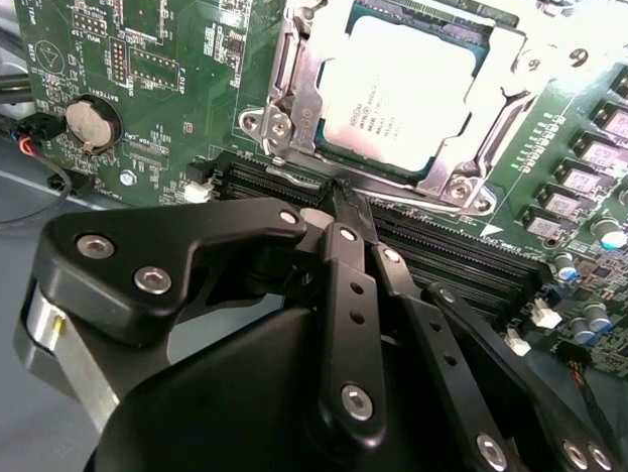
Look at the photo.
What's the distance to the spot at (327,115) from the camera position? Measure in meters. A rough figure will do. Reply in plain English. From the viewpoint of this photo, the spot at (327,115) is 0.14m away.
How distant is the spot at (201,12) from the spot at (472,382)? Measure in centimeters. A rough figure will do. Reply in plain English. The estimated distance from the spot at (201,12) to the spot at (472,382) is 14cm.
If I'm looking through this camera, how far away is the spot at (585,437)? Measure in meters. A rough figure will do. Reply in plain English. The distance from the camera to the spot at (585,437) is 0.09m.
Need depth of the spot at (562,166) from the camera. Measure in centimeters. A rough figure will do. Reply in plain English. The spot at (562,166) appears at a camera distance of 14cm.
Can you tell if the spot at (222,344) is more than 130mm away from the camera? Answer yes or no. No.
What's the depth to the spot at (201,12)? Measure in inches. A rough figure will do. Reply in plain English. The spot at (201,12) is at a depth of 5in.
